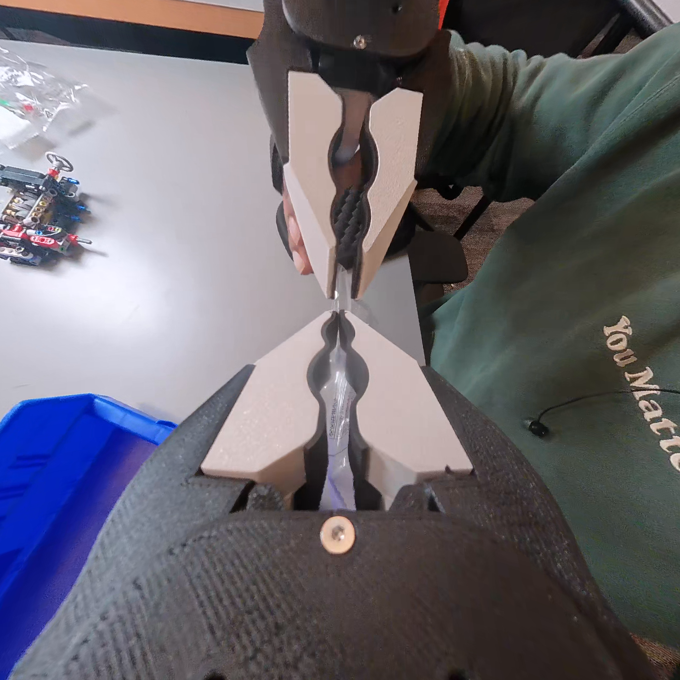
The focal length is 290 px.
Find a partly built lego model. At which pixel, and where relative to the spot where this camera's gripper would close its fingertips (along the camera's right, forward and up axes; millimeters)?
(37, 213), offset (-331, 159, 124)

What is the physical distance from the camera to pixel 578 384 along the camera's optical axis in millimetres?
235

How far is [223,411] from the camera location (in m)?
0.079

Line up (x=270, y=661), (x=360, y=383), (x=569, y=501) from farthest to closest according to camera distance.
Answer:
(x=569, y=501)
(x=360, y=383)
(x=270, y=661)

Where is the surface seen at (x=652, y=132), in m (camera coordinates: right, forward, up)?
(0.228, 0.208, 0.151)

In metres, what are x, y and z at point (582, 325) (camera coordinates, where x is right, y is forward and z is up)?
(0.203, 0.239, 0.012)

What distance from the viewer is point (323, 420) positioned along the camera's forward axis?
7.7 centimetres

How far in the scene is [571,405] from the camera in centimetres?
24.0

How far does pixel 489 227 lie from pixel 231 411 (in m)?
1.626

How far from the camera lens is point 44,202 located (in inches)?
12.48

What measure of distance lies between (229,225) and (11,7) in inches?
17.85

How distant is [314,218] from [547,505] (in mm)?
130

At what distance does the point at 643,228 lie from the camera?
21.2cm

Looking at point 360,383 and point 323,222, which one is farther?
point 323,222

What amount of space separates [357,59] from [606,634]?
0.199 metres

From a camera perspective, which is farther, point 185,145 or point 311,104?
point 185,145

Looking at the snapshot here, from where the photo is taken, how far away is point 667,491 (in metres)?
0.195

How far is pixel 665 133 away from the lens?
20.4cm

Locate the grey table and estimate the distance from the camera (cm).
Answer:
[176, 183], 38.4 cm
